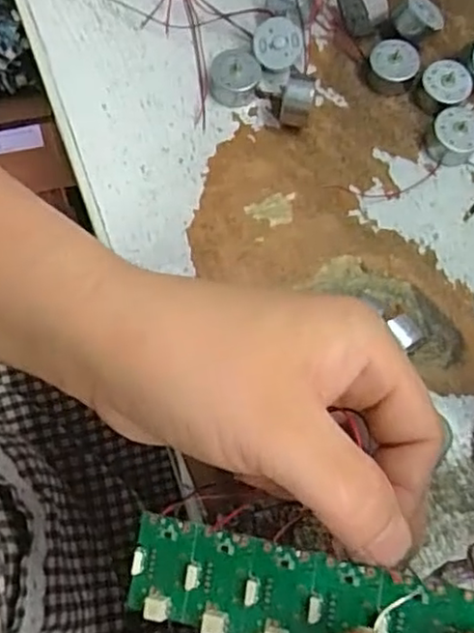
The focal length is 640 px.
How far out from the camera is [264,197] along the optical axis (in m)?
0.29

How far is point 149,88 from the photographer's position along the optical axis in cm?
30.5

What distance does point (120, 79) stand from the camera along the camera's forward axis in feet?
1.00

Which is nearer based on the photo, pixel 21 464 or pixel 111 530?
pixel 21 464

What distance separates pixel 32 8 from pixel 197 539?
0.875 feet

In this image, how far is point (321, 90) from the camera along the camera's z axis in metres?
0.31

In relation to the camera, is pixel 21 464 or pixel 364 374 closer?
pixel 364 374

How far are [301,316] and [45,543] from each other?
230mm

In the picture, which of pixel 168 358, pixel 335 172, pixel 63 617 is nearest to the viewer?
pixel 168 358

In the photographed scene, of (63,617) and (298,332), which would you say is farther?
(63,617)

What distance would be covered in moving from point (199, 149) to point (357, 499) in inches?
7.25

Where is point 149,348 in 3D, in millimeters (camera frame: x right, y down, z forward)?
(-24, 8, 173)

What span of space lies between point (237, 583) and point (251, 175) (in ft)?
0.57

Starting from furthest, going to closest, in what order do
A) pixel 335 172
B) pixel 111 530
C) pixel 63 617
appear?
1. pixel 111 530
2. pixel 63 617
3. pixel 335 172

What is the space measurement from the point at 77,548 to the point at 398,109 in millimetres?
304

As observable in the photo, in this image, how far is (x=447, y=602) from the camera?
189 mm

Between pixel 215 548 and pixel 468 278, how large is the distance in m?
0.16

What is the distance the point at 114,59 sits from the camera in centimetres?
31.0

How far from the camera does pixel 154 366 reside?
17.2 cm

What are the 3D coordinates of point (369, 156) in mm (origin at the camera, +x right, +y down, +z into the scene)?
(62, -76, 301)

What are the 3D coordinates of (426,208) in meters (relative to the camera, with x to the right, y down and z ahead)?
(0.087, -0.050, 0.294)

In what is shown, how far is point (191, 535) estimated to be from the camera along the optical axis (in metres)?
0.21

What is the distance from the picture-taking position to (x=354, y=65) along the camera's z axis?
31.5cm
